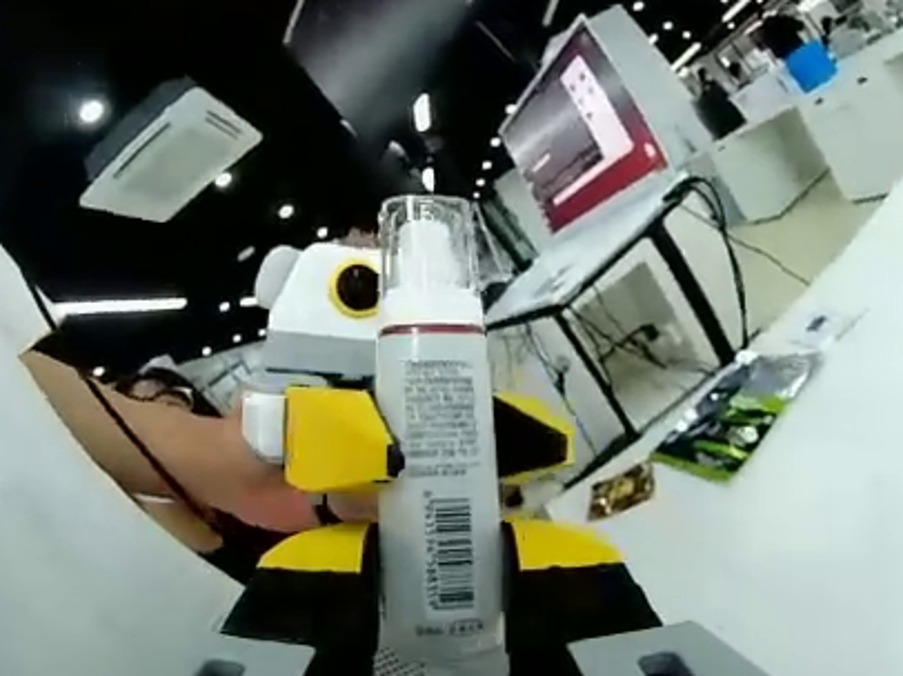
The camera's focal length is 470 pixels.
In reality, the small bottle is 2 cm wide.
From the viewpoint of this photo, the small bottle is 10 cm away.
